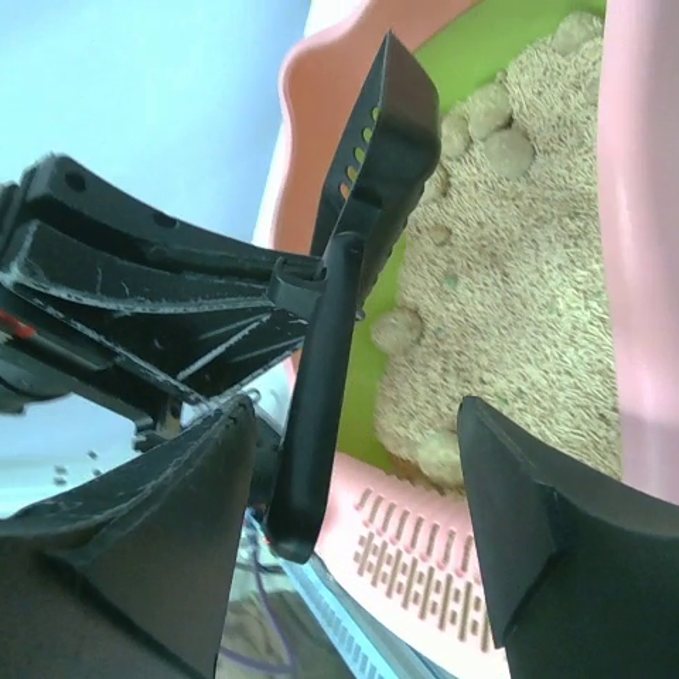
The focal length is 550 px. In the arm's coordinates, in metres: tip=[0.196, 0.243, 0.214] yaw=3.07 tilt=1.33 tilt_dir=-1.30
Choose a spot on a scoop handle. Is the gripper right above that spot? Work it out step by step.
Scoop handle: pixel (316, 410)
Going straight down, the gripper lands at: (357, 408)
Gap right in the image: about -0.001 m
Gap up in the image: about -0.001 m
Image right, in the arm's axes = (cos(yaw), sin(yaw)) = (cos(3.07), sin(3.07)) = (-0.997, 0.072)
Image up, in the arm's axes = (-sin(yaw), cos(yaw)) = (-0.072, -0.997)
Move = gap right * image right + gap up * image up = -0.001 * (-0.997, 0.072) + (-0.001) * (-0.072, -0.997) = (0.001, 0.001) m
New position = tip + move = (0.196, 0.243) + (0.001, 0.001) = (0.197, 0.244) m
Length of the move = sqrt(0.001^2 + 0.001^2) = 0.001 m
Lined up (within 0.02 m)? 0.001 < 0.02, so yes
